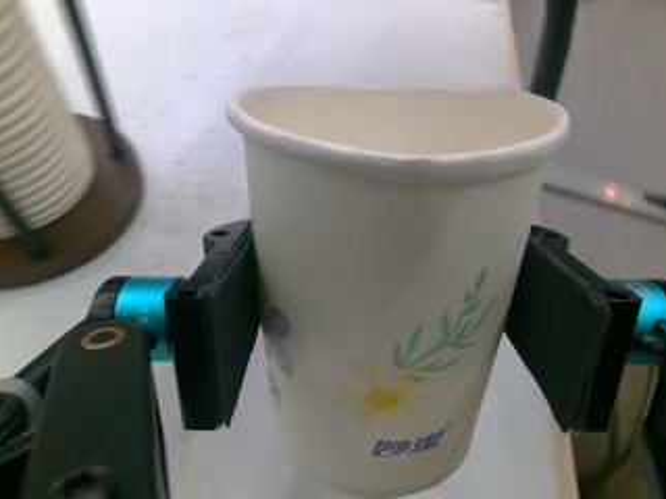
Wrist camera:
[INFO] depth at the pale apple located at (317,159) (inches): Not visible
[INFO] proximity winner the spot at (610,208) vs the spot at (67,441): spot at (67,441)
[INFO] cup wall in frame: Yes
